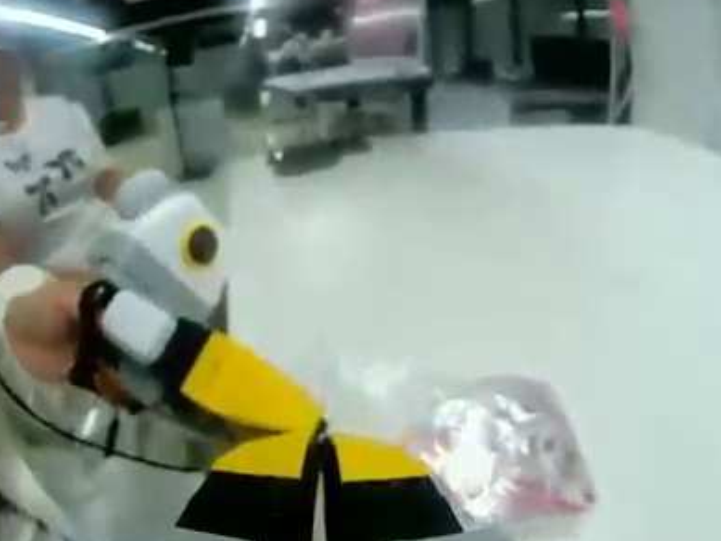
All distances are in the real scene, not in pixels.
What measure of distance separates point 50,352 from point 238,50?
4.16m

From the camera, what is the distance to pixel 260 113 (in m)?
3.78

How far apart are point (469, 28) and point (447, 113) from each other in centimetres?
217.9

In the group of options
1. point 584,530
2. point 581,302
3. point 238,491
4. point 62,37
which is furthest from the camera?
point 62,37

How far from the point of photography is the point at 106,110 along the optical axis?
3.35 meters

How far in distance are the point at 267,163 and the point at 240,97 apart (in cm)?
357.3

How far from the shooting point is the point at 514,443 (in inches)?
4.34

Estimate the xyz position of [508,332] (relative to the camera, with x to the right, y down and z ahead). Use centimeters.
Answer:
(9.4, 3.9, 23.5)

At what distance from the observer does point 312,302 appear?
0.907 ft

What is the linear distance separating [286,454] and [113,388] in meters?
0.12

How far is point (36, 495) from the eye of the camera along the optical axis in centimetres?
18.0

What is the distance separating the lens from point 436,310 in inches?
10.26

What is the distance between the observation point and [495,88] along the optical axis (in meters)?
2.10

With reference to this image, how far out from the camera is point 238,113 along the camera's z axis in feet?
12.09

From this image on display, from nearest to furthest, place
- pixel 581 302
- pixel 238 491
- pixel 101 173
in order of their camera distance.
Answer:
1. pixel 238 491
2. pixel 581 302
3. pixel 101 173

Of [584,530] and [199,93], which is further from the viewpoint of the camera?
[199,93]

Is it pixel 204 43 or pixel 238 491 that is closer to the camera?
pixel 238 491

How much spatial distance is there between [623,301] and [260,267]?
0.30m

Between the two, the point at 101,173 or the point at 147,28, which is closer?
the point at 101,173

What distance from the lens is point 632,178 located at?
49.8cm

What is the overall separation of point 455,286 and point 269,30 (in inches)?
166.37

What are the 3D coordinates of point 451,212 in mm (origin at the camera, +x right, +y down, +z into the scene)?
(97, -61, 407)

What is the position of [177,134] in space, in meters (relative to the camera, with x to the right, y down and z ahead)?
(-1.674, -1.265, 3.194)
